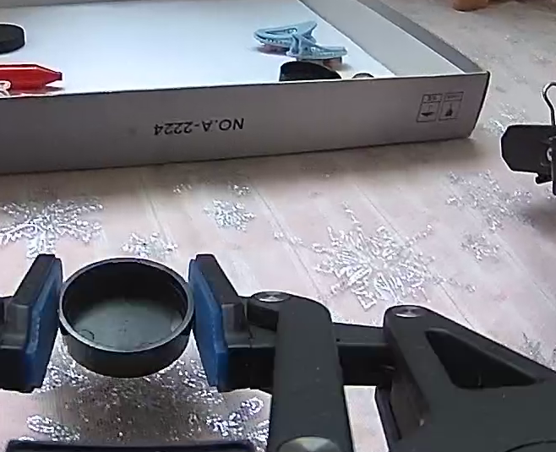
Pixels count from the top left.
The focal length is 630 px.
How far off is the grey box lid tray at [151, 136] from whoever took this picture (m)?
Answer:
0.238 meters from the camera.
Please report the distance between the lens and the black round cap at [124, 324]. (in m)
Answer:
Looks like 0.152 meters.
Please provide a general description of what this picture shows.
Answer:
The picture shows a black gripper with blue pads around a round black cap, above a pale surface with a glittering snowflake pattern, with a white box holding several small items behind it.
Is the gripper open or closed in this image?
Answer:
The gripper is partly open, with its jaws on either side of an object.
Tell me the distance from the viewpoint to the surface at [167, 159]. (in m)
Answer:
Roughly 0.248 meters.
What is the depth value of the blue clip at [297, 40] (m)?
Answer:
Looks like 0.351 meters.
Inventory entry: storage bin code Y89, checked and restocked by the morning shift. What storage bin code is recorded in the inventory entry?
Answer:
Bin code Y89
